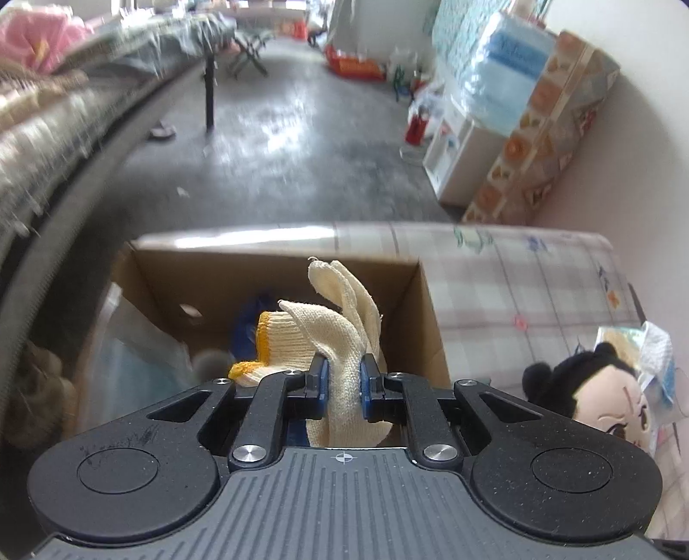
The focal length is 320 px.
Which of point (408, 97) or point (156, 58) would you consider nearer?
point (156, 58)

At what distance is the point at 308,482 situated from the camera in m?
0.05

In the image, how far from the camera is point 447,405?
0.09 meters

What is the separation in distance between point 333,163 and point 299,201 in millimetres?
276

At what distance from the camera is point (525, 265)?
1.268 ft

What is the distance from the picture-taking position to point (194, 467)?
53 millimetres

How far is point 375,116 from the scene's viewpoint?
151.8 centimetres

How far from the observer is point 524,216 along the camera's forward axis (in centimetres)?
87.2

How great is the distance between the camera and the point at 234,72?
162.4cm

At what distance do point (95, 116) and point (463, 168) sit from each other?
3.435ft

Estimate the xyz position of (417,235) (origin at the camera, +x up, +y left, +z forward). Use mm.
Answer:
(62, -86, 385)

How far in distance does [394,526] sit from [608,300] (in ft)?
1.76

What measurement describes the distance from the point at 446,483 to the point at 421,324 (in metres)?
0.16

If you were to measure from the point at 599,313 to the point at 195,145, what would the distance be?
4.461 ft

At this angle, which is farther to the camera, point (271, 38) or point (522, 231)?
point (271, 38)

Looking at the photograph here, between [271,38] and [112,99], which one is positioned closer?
[112,99]

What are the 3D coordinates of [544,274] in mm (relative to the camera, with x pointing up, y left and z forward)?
(16, -272, 385)

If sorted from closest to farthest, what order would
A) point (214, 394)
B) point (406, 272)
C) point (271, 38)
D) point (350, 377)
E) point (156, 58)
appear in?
point (214, 394)
point (350, 377)
point (406, 272)
point (156, 58)
point (271, 38)

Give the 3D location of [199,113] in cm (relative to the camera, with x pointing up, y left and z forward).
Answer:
(82.4, 70.1, 126.4)

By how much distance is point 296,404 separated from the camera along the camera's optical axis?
0.09 m

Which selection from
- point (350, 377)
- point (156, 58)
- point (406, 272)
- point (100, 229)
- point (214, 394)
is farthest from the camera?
point (100, 229)

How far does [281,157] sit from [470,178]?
0.70 metres

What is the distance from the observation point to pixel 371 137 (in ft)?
4.45
